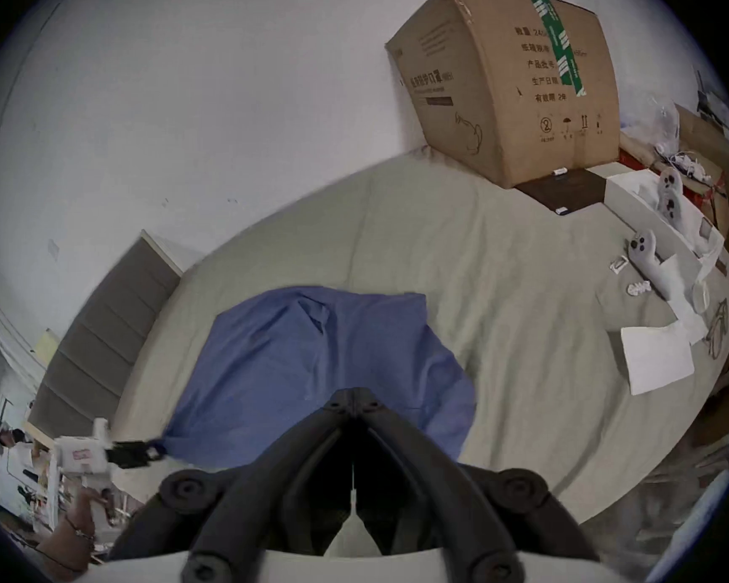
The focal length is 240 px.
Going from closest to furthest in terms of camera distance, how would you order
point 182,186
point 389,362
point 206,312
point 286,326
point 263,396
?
point 389,362
point 263,396
point 286,326
point 206,312
point 182,186

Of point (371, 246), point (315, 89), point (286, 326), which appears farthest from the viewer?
point (315, 89)

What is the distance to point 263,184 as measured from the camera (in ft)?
3.123

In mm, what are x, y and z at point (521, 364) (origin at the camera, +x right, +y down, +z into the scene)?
(187, 85, 236)

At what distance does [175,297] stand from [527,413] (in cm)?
130.8

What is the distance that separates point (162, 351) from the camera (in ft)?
1.996

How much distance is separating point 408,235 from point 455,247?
11.2 cm

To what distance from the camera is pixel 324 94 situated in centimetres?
73.4

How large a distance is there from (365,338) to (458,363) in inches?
5.17

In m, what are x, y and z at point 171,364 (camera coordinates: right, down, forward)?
(-0.558, 0.215, 0.524)

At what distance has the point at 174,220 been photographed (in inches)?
37.88

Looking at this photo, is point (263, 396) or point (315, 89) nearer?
point (263, 396)

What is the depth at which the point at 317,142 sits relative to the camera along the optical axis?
0.867 m

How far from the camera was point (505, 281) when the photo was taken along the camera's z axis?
1.054ft

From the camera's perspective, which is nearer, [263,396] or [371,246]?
[263,396]

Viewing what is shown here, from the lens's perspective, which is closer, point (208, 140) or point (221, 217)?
point (208, 140)

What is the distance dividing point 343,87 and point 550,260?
947mm

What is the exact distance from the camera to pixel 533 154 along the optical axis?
0.417m

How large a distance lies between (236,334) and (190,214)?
0.921m

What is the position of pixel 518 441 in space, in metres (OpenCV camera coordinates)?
(0.162, 0.153, 0.183)

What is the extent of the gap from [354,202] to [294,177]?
42.7 centimetres

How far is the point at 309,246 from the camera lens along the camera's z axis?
0.627 metres

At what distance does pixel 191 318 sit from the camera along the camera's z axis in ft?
2.161
